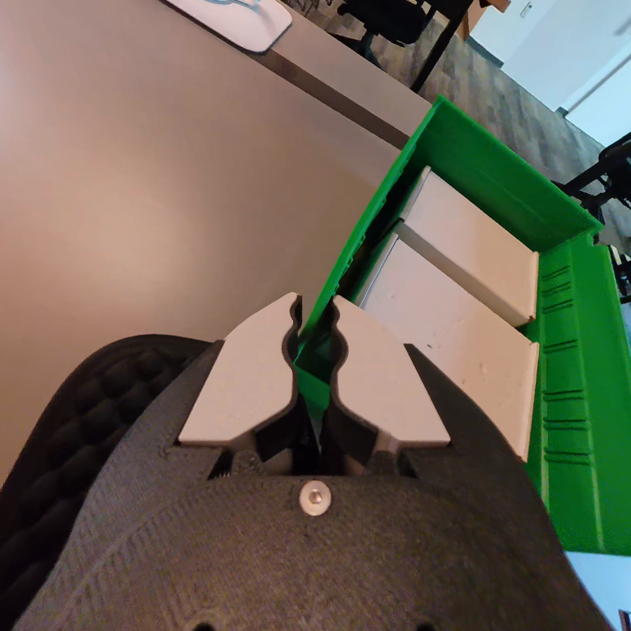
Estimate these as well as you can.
> If I'm looking through this camera, how far away is the spot at (599, 200) (cm)?
Around 206.7 cm
> What distance is there between the spot at (227, 176) and the spot at (547, 215) (cm)?
Around 32.6 cm
> In this picture, how far from the camera is the spot at (403, 175) (cm)?
Around 29.0 cm
> need distance the spot at (599, 200) to the spot at (228, 466)
Answer in cm.
Around 314.8 cm
